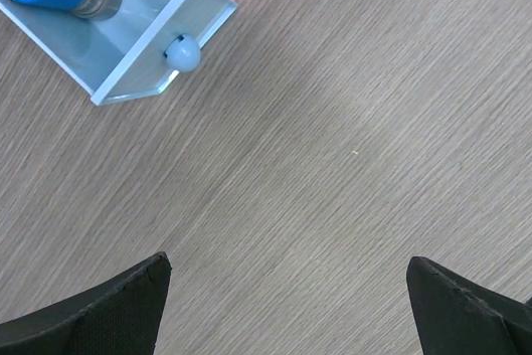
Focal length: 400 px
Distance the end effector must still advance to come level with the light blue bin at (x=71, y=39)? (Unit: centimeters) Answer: Approx. 11.3 centimetres
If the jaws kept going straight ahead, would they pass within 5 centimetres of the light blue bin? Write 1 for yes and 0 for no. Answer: 0
